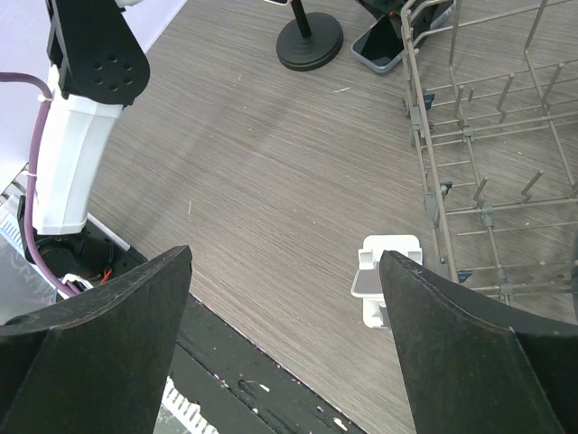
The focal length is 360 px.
| required lateral move for the dish rack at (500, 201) | Right |
| approach-axis distance from the gripper tips to the dish rack | 0.20 m |
